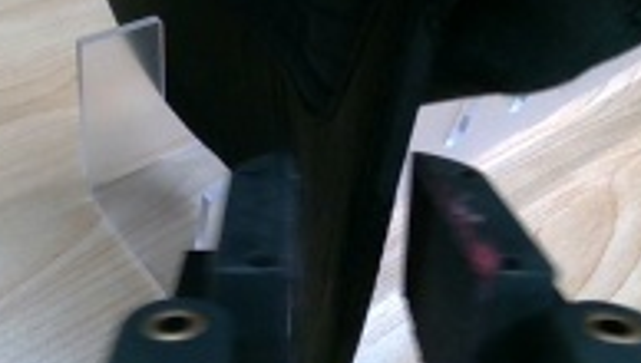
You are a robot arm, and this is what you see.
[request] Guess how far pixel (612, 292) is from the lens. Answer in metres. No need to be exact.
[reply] 0.27 m.
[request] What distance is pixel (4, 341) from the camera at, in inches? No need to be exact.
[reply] 8 in.
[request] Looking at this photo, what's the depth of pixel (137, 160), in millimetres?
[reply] 255 mm.
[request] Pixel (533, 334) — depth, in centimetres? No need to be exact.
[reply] 8 cm.
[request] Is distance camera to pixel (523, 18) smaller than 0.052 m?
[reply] Nope.
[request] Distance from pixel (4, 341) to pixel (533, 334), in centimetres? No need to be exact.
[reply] 18 cm.
